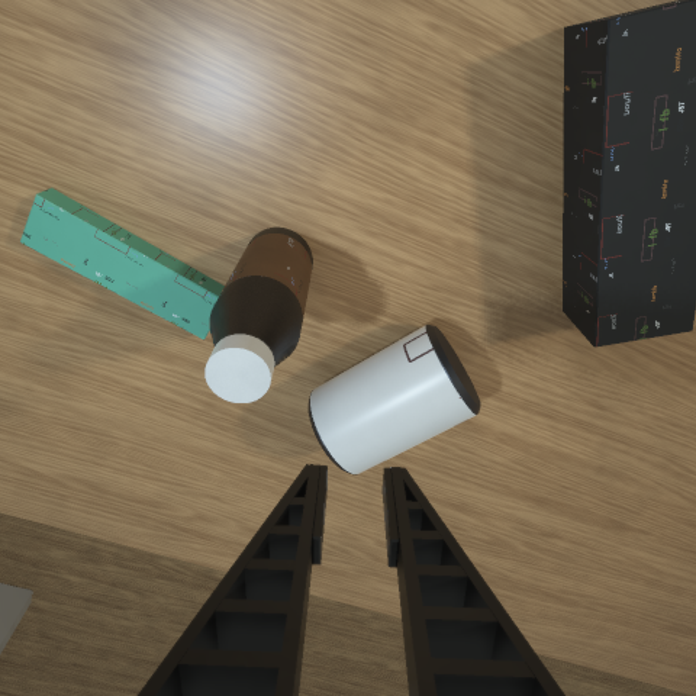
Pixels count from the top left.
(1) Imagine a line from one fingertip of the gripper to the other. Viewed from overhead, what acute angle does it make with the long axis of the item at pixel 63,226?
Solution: 32 deg.
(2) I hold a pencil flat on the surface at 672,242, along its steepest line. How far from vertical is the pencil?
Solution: 90 deg.
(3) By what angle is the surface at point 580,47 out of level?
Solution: 90 deg.
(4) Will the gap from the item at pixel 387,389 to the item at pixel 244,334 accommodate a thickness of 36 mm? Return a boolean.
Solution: True
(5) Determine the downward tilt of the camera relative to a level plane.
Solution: 61 deg.
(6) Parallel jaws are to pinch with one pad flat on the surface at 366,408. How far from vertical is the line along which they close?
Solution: 39 deg.
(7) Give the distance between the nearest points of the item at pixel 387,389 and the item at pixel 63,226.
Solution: 89 mm.
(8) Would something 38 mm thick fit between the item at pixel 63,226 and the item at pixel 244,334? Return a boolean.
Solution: False
